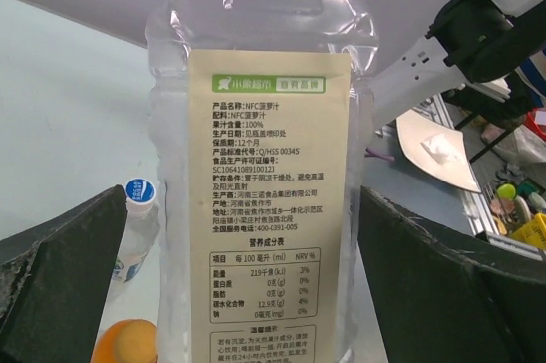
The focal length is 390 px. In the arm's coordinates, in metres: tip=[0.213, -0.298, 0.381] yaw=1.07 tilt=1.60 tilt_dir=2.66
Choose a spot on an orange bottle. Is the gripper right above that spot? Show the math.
Orange bottle: at (124, 356)
Going straight down, the gripper lands at: (125, 358)
Offset right in the image ≈ 0.000 m
Offset up in the image ≈ 0.001 m
Image right, in the arm's axes = (cos(yaw), sin(yaw)) = (cos(1.07), sin(1.07)) = (0.480, 0.877)
Image up, in the arm's axes = (-sin(yaw), cos(yaw)) = (-0.877, 0.480)
Move = offset right × image right + offset up × image up = 0.000 × (0.480, 0.877) + 0.001 × (-0.877, 0.480) = (-0.001, 0.000) m
Target = tip + move = (0.213, -0.298) + (-0.001, 0.000) = (0.212, -0.298) m
Length of the move = √((-0.001)² + 0.000²) = 0.001 m
Lined up (within 0.02 m)? 0.001 < 0.02, so yes
